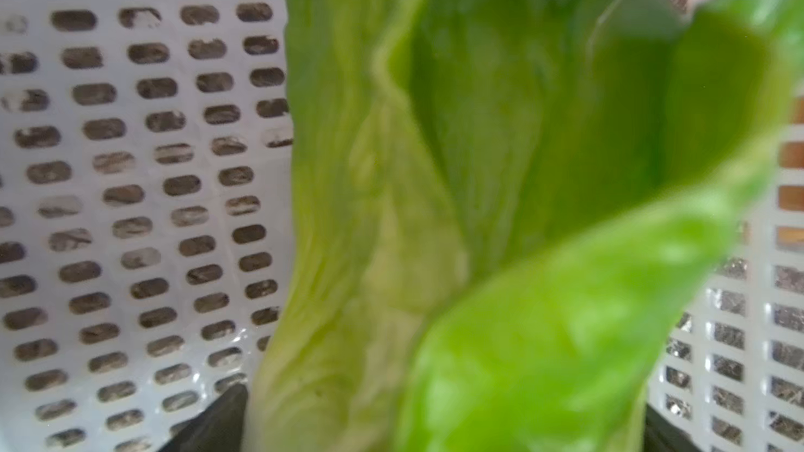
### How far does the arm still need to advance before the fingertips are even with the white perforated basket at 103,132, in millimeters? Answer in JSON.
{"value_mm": 45}

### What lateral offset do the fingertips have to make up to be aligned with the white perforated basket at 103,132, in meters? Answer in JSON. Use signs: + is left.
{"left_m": 0.095}

